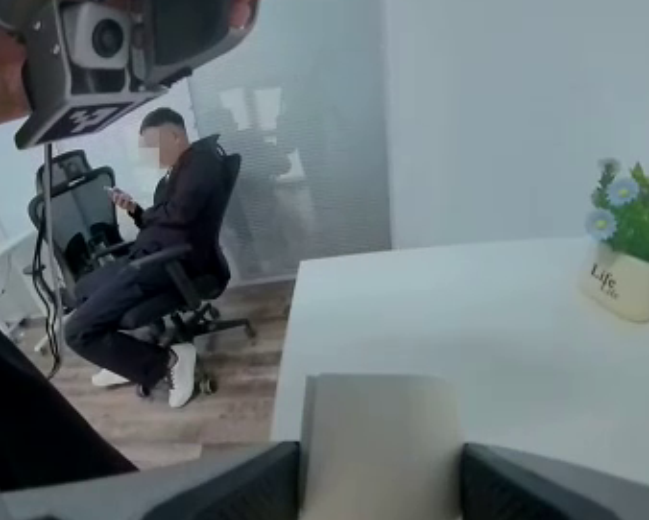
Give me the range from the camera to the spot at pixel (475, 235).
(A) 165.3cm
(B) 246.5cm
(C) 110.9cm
C
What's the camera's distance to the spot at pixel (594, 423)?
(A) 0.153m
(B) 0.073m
A
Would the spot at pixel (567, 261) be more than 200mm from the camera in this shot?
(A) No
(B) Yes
B
